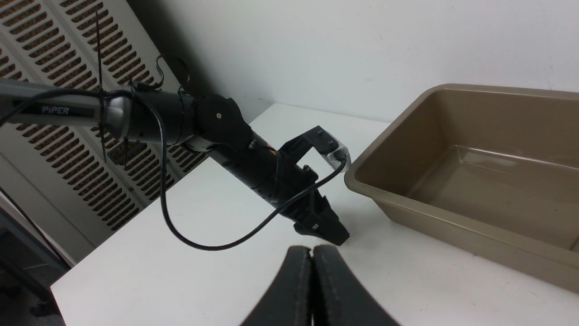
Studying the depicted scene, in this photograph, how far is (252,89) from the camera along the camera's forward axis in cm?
101.9

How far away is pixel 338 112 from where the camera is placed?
2.720 feet

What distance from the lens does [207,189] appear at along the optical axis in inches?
31.70

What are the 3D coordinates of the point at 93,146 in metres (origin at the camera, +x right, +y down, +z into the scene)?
(-0.514, -0.060, 1.037)

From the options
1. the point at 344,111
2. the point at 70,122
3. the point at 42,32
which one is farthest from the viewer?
the point at 42,32

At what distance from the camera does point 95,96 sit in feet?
1.24

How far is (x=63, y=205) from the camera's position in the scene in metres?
1.01

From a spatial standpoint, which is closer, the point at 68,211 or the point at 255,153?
the point at 255,153

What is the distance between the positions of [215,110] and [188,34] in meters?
0.73

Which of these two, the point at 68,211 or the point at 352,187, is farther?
the point at 68,211

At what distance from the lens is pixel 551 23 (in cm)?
43.9

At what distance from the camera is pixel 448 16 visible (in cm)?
51.5

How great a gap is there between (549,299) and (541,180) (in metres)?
0.17

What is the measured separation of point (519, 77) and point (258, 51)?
0.53 m

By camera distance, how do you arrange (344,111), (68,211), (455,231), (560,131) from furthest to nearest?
(68,211)
(344,111)
(560,131)
(455,231)

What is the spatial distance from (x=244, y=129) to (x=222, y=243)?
0.939 feet

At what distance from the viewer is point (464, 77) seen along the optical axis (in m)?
0.56

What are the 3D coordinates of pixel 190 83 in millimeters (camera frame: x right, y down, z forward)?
(-335, -269, 1282)

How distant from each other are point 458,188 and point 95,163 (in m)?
0.88

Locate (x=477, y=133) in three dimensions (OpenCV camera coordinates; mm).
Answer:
(252, -51, 578)

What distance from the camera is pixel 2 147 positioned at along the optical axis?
90.4 cm

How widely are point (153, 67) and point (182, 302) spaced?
719 mm

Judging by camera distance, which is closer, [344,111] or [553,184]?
[553,184]
